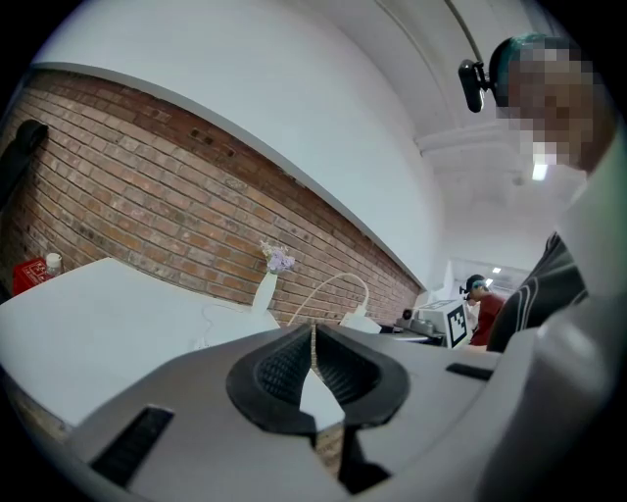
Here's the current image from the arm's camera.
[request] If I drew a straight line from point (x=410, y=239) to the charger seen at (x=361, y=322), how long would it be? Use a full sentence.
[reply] Measured point to point, point (x=410, y=239) and the charger seen at (x=361, y=322) are 154 centimeters apart.
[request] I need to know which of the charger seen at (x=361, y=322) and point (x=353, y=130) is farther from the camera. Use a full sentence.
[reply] Between the charger seen at (x=361, y=322) and point (x=353, y=130), the object deeper in the scene is point (x=353, y=130).
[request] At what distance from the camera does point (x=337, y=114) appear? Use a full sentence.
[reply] In this image, the depth of point (x=337, y=114) is roughly 67 centimeters.
